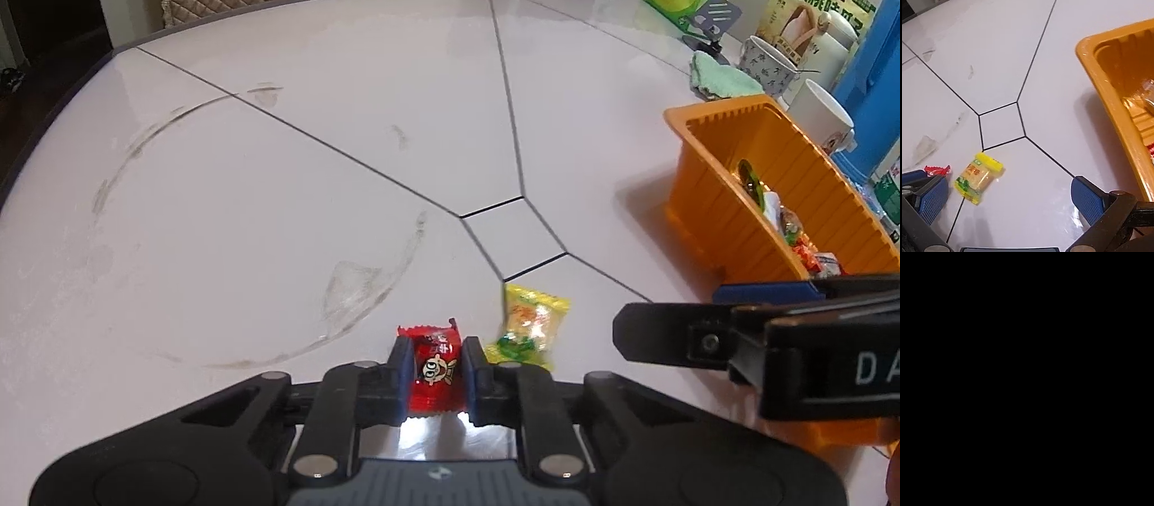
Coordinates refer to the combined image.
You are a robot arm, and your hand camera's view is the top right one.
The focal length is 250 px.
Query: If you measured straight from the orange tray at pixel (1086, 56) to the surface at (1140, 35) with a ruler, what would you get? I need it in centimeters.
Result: roughly 5.5 centimeters
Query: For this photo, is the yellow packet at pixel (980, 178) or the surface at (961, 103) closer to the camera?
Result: That's the yellow packet at pixel (980, 178).
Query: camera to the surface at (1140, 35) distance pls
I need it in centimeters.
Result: Depth: 18.3 centimeters.
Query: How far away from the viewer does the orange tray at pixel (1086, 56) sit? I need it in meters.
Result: Roughly 0.179 meters.
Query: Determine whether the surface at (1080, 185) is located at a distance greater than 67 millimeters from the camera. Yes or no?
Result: Yes
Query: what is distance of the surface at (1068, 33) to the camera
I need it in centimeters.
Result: 30.3 centimeters or so.
